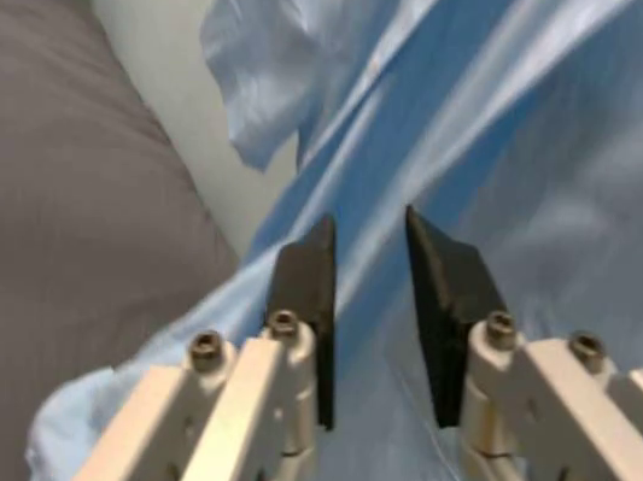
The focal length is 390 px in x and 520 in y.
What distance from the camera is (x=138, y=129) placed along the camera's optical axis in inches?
36.85

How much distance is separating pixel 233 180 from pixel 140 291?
0.332 m

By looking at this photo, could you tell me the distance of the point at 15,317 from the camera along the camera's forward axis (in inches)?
19.05

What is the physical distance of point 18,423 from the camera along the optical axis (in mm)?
416

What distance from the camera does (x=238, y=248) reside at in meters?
0.888

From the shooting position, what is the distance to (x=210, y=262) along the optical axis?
31.56 inches

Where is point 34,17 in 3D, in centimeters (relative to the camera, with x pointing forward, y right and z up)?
(94.5, -67.2, 39.2)

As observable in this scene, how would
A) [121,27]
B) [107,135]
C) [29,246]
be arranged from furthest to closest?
[121,27]
[107,135]
[29,246]

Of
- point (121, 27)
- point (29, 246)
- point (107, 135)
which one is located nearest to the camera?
point (29, 246)

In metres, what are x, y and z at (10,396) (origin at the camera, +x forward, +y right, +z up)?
(0.428, -0.332, -0.125)

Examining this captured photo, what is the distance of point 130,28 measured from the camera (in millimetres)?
1120

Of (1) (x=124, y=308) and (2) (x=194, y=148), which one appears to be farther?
(2) (x=194, y=148)

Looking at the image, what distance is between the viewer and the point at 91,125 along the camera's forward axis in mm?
815

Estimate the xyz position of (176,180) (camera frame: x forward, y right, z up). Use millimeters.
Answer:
(914, -331, 104)

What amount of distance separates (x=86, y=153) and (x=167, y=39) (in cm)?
39.9

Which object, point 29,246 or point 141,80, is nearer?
point 29,246

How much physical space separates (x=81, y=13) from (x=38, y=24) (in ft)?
0.765

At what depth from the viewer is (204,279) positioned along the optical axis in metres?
0.755

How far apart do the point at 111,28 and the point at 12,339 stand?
927 mm

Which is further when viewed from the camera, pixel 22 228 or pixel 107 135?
pixel 107 135

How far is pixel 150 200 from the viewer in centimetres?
79.5

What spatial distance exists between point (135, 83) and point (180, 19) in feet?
0.661

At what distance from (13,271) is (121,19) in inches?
32.33
